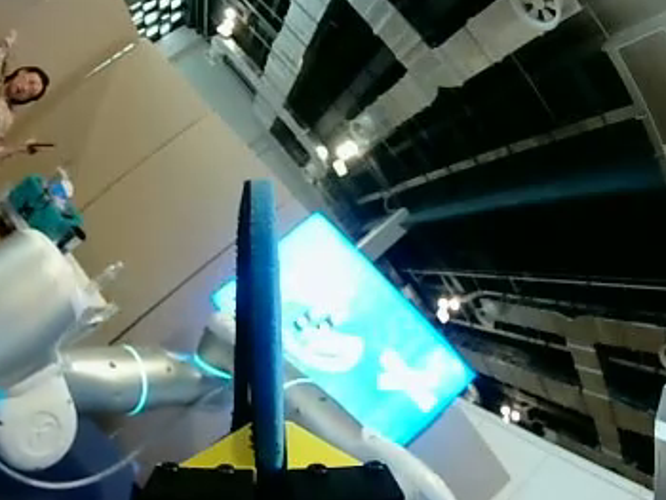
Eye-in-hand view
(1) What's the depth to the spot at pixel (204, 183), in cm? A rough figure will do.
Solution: 221
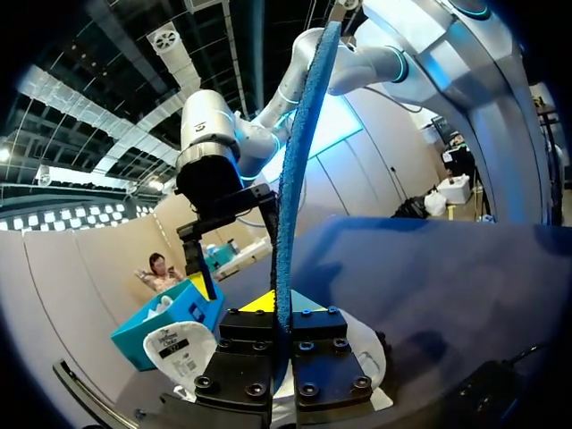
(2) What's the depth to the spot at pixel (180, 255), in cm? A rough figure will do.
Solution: 242
